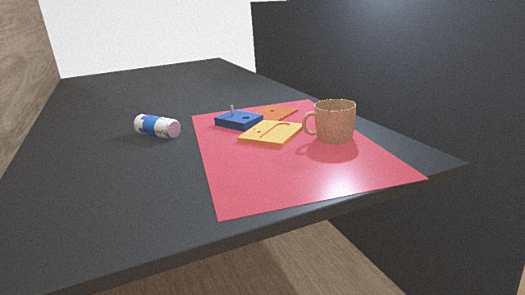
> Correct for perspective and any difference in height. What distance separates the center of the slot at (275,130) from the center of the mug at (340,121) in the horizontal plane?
151 millimetres.
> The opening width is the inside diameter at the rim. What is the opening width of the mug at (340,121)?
95 millimetres.
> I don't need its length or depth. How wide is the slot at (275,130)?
37 millimetres.
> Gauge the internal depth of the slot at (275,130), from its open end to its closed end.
5 millimetres.
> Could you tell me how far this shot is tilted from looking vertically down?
67°.
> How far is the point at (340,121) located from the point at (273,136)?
174 millimetres.
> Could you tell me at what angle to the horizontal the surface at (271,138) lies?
6°.
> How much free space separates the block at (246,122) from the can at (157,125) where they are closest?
103 millimetres.
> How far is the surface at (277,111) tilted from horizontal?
0°.
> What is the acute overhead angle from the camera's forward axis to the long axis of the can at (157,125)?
56°.
